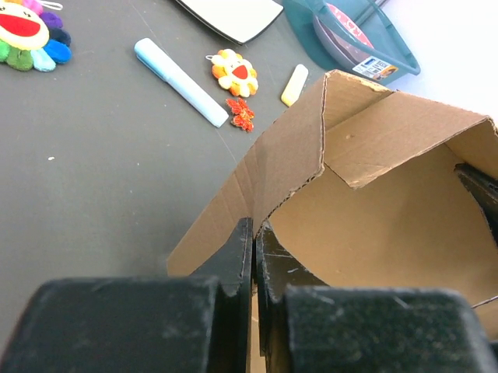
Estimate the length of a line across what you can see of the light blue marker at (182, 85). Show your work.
True size ≈ 11.8 cm
Opposite edges: (137, 42), (223, 123)
Size in pixels = √((223 − 137)² + (123 − 42)²) = 118 px
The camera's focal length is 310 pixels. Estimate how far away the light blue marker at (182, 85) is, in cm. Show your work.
Depth = focal length × true size / size in pixels = 310 × 11.8 / 118 = 31.0 cm
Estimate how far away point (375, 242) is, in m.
0.218
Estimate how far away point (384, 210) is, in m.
0.218
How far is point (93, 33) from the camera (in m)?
0.298
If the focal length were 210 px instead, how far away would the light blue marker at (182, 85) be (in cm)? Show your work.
Depth = focal length × true size / size in pixels = 210 × 11.8 / 118 = 21.0 cm
